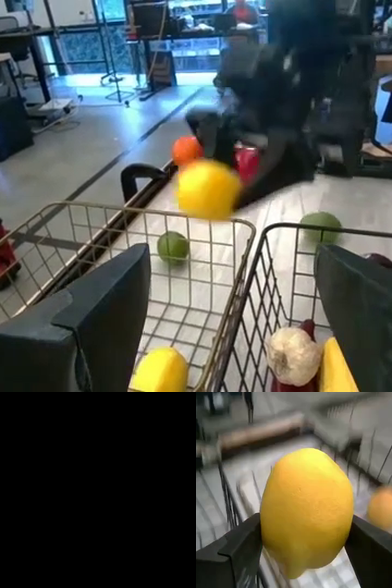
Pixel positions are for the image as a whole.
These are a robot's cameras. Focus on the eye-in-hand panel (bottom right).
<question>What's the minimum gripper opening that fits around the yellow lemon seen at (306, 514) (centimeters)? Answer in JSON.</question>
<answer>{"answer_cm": 4.7}</answer>
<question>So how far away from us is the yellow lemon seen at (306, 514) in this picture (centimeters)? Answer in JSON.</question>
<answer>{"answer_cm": 7.9}</answer>
